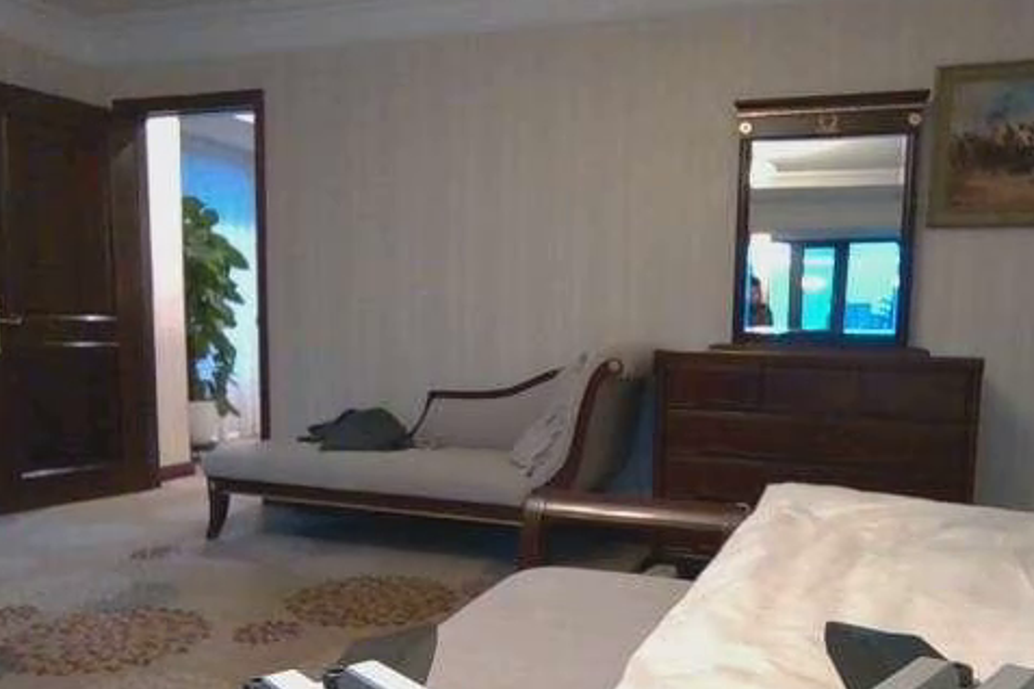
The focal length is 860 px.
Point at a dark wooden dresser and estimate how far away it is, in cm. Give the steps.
Pixel: (874, 421)
Opposite edges: (655, 425), (976, 425)
Apparent span = 976 - 655 = 321 px
True span ≈ 111.0 cm
Depth = focal length × true span / apparent span = 860 × 111.0 / 321 = 297.4 cm
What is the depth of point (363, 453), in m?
3.453
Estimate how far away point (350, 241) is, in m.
4.013
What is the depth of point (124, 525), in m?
3.774
